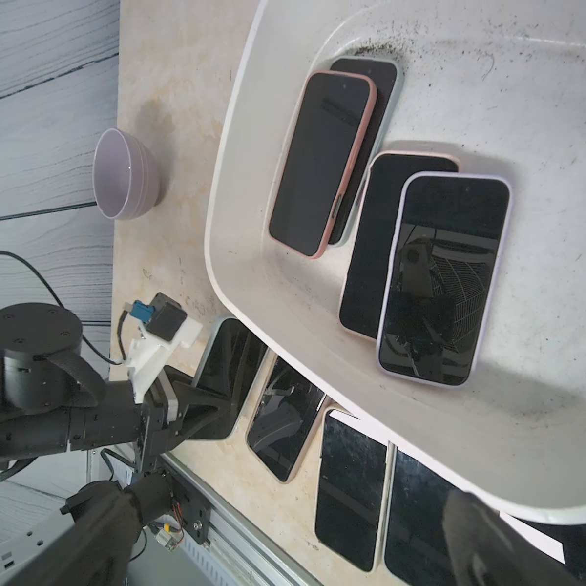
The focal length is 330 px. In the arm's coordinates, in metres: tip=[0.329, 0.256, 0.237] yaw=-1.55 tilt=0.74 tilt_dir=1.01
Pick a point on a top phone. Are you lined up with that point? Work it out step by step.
Top phone: pixel (338, 102)
Going straight down, the gripper lands at: (454, 357)
Error right in the image ≈ -0.100 m
Error up in the image ≈ 0.203 m
Image right, in the arm's axes = (cos(yaw), sin(yaw)) = (cos(-1.55), sin(-1.55)) = (0.021, -1.000)
Image up, in the arm's axes = (-sin(yaw), cos(yaw)) = (1.000, 0.021)
Move = error right × image right + error up × image up = -0.100 × (0.021, -1.000) + 0.203 × (1.000, 0.021) = (0.201, 0.104) m
Goal = tip + move = (0.329, 0.256) + (0.201, 0.104) = (0.530, 0.360) m
Length of the move = √(0.201² + 0.104²) = 0.226 m
Lined up (within 0.02 m)? 0.226 ≥ 0.02, so no
